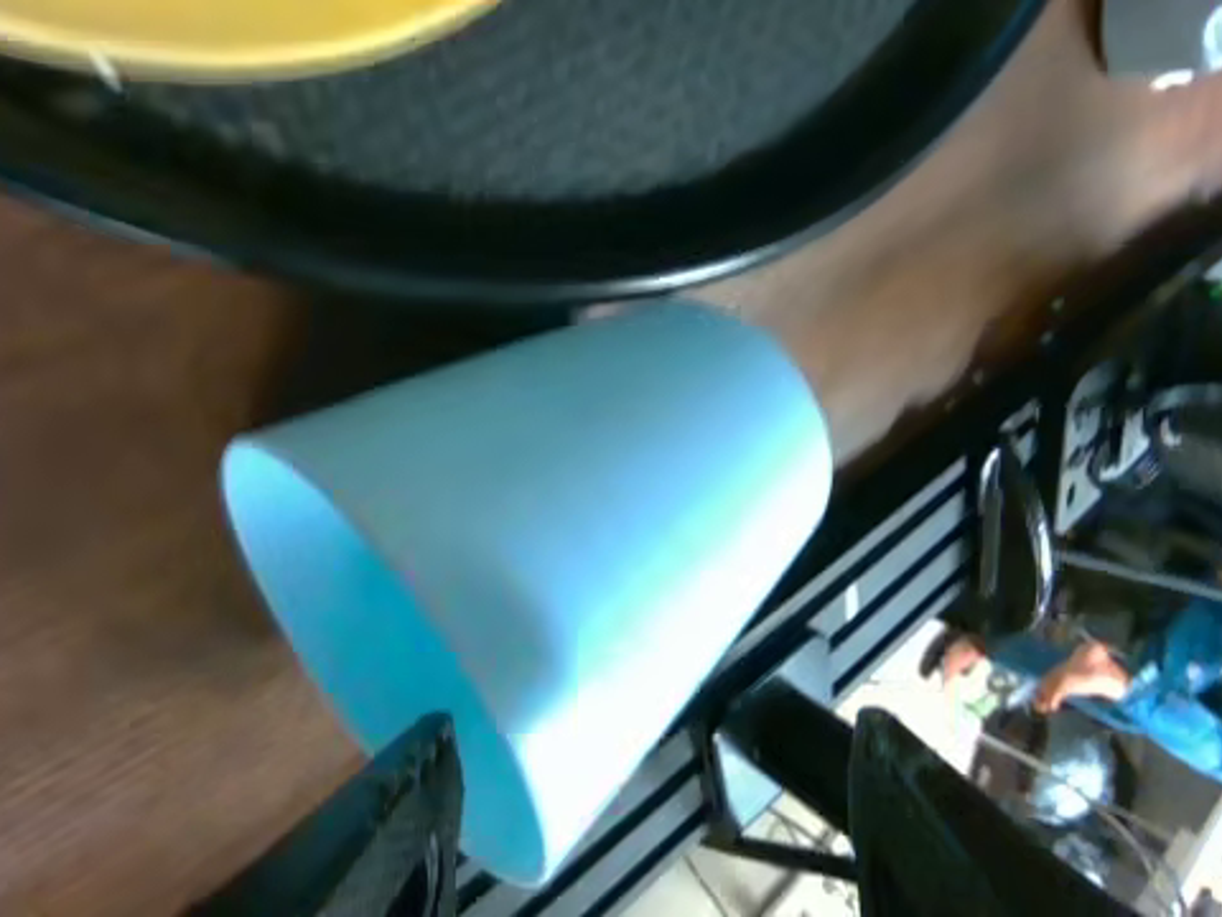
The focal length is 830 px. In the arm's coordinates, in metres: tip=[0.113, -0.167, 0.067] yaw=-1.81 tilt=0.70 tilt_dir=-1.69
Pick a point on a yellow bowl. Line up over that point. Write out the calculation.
Yellow bowl: pixel (169, 39)
Spot straight below the gripper: (593, 702)
Offset right in the picture ≈ -0.029 m
Offset up in the picture ≈ 0.074 m
Picture right, in the arm's axes = (cos(yaw), sin(yaw)) = (cos(-1.81), sin(-1.81)) = (-0.237, -0.972)
Picture up, in the arm's axes = (-sin(yaw), cos(yaw)) = (0.972, -0.237)
Move = offset right * picture right + offset up * picture up = -0.029 * (-0.237, -0.972) + 0.074 * (0.972, -0.237) = (0.079, 0.011) m
New position = tip + move = (0.113, -0.167) + (0.079, 0.011) = (0.192, -0.156) m
Distance to move = sqrt(0.079^2 + 0.011^2) = 0.080 m
Lined up to begin with (within 0.02 m)? 0.080 >= 0.02, so no
